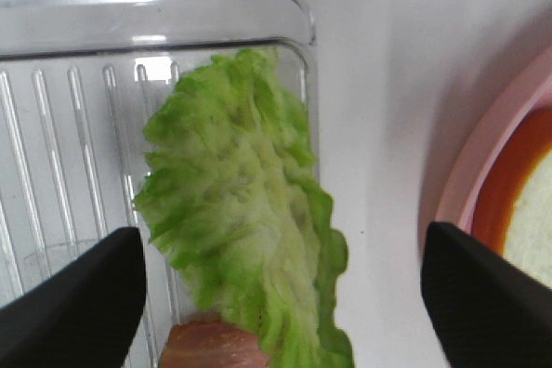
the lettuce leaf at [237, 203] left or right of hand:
left
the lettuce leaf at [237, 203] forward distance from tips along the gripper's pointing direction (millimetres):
39
